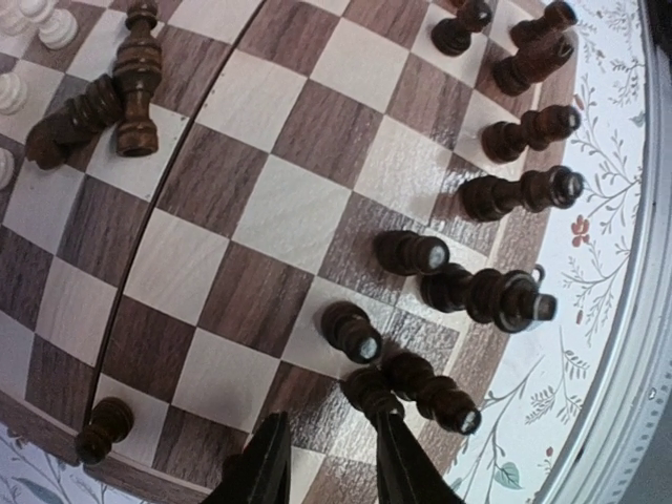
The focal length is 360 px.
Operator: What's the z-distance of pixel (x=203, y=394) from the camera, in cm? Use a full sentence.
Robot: Pixel (x=203, y=394) is at a depth of 10.9 cm.
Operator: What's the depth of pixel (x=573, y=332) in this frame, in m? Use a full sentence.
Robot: Measured from the camera, pixel (x=573, y=332) is 0.170 m away.
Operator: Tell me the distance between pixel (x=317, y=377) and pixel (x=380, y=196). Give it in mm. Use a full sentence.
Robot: The real-world distance between pixel (x=317, y=377) and pixel (x=380, y=196) is approximately 65 mm.
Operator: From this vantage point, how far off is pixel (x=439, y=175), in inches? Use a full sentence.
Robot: In this image, the depth of pixel (x=439, y=175) is roughly 4.9 in.
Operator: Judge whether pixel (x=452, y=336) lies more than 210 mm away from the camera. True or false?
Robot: False.
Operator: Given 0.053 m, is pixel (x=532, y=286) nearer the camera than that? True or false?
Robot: False.
